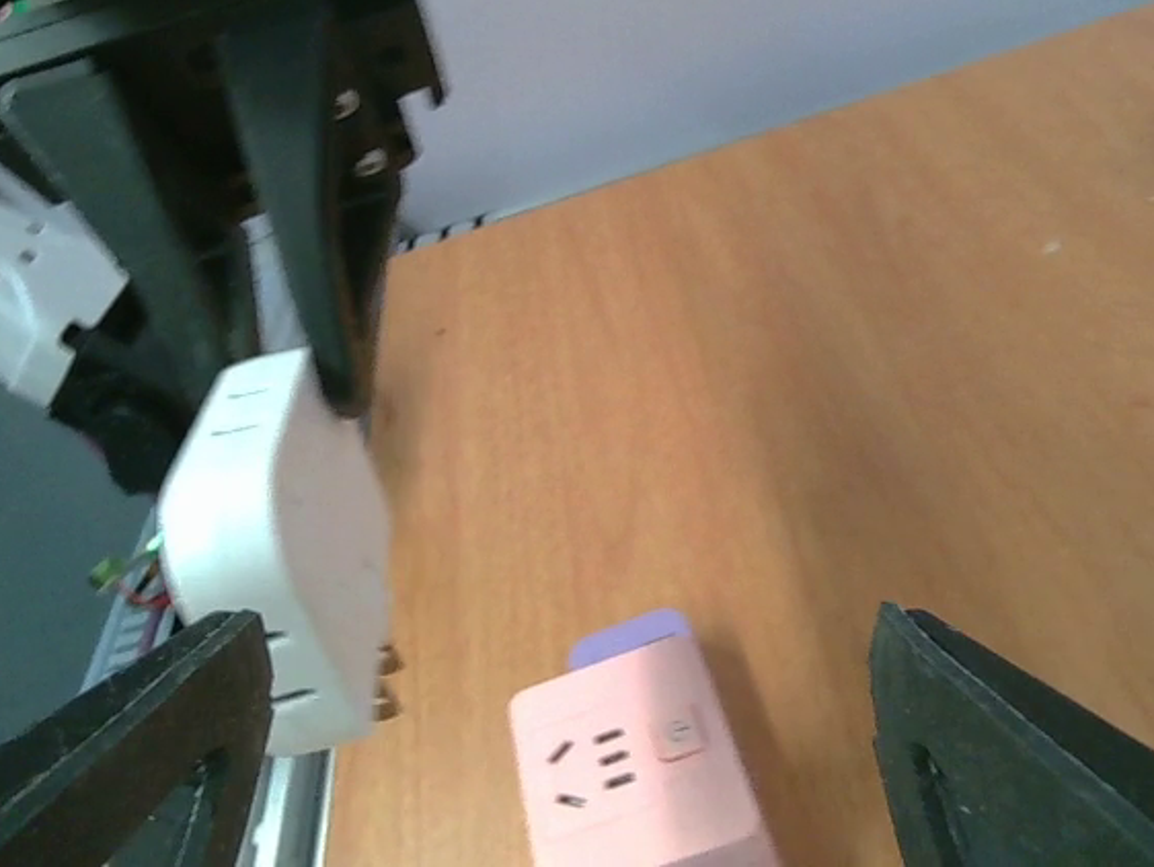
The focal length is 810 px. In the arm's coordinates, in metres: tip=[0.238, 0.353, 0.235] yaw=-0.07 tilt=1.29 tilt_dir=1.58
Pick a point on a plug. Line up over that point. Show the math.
Plug: at (274, 522)
Where the gripper would land: below the image
Gap right in the image ≈ -0.041 m
Gap up in the image ≈ 0.021 m
Image right, in the arm's axes = (cos(yaw), sin(yaw)) = (cos(-0.07), sin(-0.07)) = (0.998, -0.070)
Image up, in the arm's axes = (-sin(yaw), cos(yaw)) = (0.070, 0.998)
Move = gap right × image right + gap up × image up = -0.041 × (0.998, -0.070) + 0.021 × (0.070, 0.998) = (-0.039, 0.024) m
Goal = tip + move = (0.238, 0.353) + (-0.039, 0.024) = (0.199, 0.377) m
Length of the move = √((-0.039)² + 0.024²) = 0.046 m
Lined up before the move (within 0.02 m)? 0.046 ≥ 0.02, so no
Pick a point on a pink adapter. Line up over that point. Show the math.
Pink adapter: at (631, 765)
Where the gripper would land: below the image
Gap right in the image ≈ -0.022 m
Gap up in the image ≈ 0.041 m
Image right, in the arm's axes = (cos(yaw), sin(yaw)) = (cos(-0.07), sin(-0.07)) = (0.998, -0.070)
Image up, in the arm's axes = (-sin(yaw), cos(yaw)) = (0.070, 0.998)
Move = gap right × image right + gap up × image up = -0.022 × (0.998, -0.070) + 0.041 × (0.070, 0.998) = (-0.019, 0.042) m
Goal = tip + move = (0.238, 0.353) + (-0.019, 0.042) = (0.219, 0.395) m
Length of the move = √((-0.019)² + 0.042²) = 0.046 m
Lined up before the move (within 0.02 m)? 0.046 ≥ 0.02, so no
